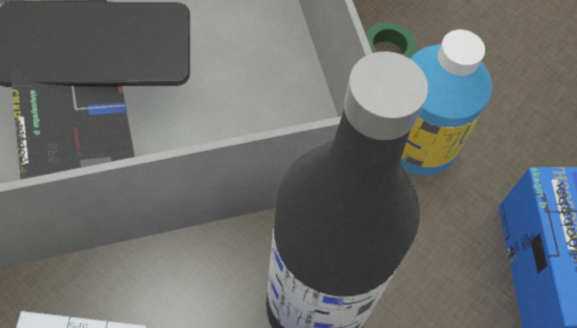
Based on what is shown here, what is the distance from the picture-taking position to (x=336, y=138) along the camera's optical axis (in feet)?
0.985

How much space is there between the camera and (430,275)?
54.6 cm

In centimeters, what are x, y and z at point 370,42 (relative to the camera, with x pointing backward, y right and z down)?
(-62.4, 7.4, -10.9)

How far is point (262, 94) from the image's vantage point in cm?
61.1

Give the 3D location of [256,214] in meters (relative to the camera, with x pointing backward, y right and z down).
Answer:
(-0.562, -0.026, 0.041)

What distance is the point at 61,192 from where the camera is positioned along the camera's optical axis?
17.74 inches

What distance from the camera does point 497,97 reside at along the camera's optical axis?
24.71 inches

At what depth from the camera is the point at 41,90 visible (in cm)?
54.5

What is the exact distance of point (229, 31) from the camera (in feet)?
2.101

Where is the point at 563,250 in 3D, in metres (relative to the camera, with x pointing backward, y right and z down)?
(-0.484, 0.192, 0.060)

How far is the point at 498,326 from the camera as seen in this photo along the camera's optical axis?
20.91 inches

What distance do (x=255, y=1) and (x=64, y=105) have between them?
0.213m

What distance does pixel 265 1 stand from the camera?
659 millimetres
